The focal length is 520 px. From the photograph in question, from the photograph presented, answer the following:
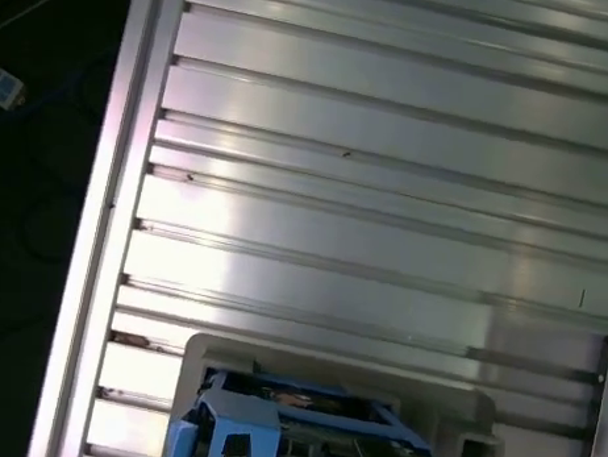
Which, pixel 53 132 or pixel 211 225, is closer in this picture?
pixel 211 225

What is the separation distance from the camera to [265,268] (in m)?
0.365

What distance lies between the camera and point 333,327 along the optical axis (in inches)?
14.35

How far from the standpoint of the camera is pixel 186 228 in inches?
14.40

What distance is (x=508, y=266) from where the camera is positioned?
0.377 metres

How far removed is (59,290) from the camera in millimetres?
1156

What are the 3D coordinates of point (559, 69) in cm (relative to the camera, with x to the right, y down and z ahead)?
(18.5, -11.5, 39.5)

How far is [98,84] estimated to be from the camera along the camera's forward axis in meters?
1.204

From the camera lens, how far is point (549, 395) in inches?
14.57

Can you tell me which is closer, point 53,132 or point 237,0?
point 237,0

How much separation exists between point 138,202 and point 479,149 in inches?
9.70

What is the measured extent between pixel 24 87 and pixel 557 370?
4.053ft

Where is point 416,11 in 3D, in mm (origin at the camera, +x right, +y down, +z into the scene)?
(81, -157, 392)

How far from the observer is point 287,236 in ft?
1.210

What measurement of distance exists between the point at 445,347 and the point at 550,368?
7.7 centimetres

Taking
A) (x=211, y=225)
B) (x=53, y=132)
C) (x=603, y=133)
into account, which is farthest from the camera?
(x=53, y=132)

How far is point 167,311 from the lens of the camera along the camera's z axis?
35.7 cm

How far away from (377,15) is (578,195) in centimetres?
19.5

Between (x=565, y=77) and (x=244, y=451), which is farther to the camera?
(x=565, y=77)

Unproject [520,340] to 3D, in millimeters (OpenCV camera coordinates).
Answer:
(152, 79, 373)

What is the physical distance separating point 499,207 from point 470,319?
8.2 cm

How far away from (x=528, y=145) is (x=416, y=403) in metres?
0.201

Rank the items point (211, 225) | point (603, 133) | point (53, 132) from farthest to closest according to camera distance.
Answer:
point (53, 132)
point (603, 133)
point (211, 225)
